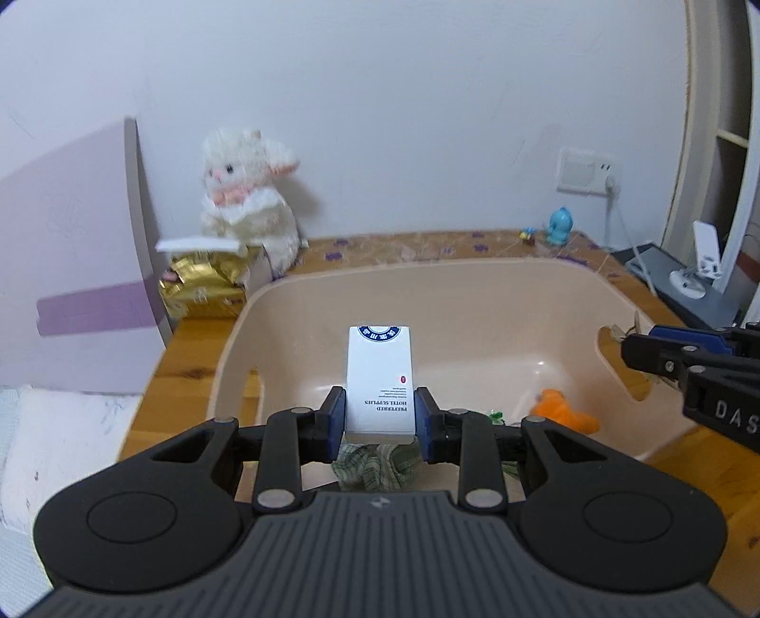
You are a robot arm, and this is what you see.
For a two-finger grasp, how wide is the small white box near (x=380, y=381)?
About 2.9 cm across.
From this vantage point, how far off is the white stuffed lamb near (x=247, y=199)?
Close to 46.0 cm.
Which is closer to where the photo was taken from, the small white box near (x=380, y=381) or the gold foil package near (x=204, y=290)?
That would be the small white box.
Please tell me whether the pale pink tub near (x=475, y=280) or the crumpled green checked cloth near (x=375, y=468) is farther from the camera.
The pale pink tub is further.
